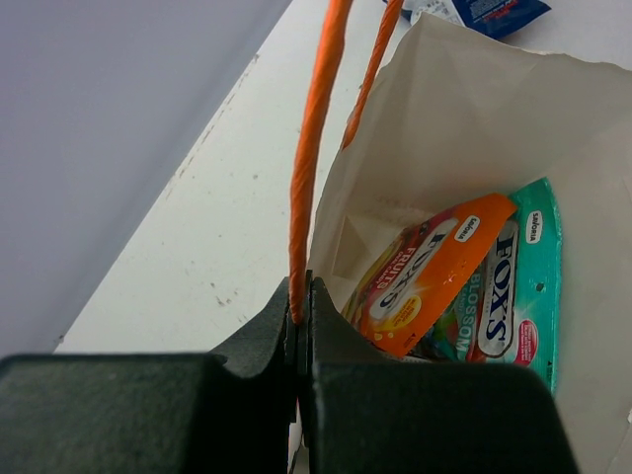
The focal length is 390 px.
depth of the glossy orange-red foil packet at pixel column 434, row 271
0.256 metres
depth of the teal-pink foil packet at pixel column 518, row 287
0.247 metres
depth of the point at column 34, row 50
0.468 metres
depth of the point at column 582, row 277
0.231 metres
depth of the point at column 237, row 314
0.486 metres
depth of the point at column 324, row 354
0.081 metres
